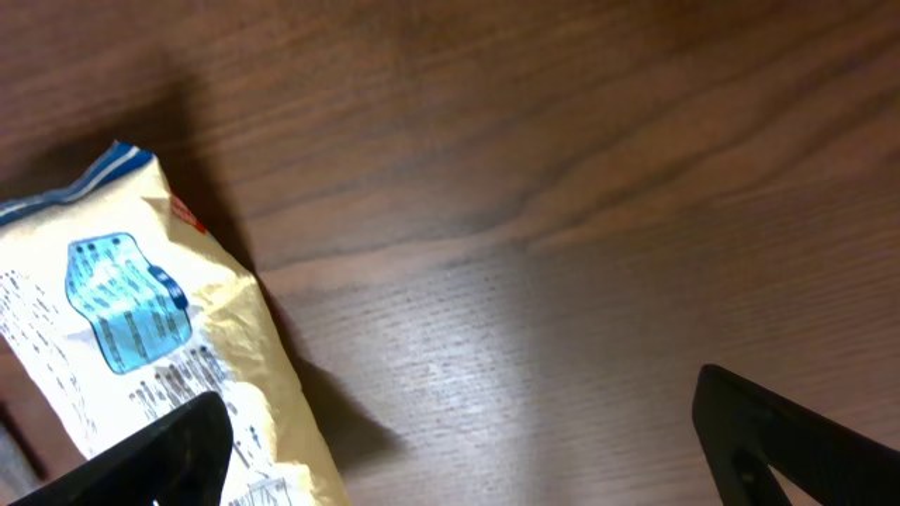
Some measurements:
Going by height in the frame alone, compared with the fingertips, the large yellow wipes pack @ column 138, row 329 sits higher.
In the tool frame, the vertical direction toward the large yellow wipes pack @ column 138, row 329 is down.
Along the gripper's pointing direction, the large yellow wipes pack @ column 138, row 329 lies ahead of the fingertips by 0.08 m.
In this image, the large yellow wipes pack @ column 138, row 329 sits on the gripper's left.
